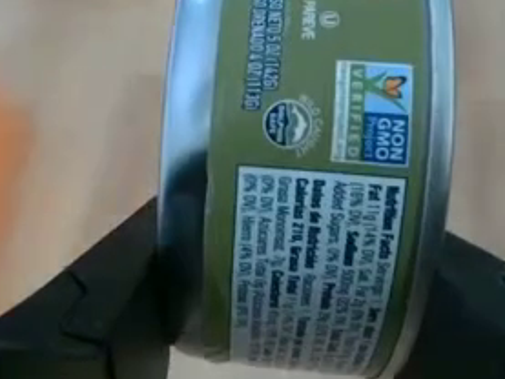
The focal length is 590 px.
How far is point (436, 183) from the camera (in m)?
0.072
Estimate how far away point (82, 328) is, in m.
0.061
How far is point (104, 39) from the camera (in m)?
0.362
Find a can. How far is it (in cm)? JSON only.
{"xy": [310, 84], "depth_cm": 7.3}
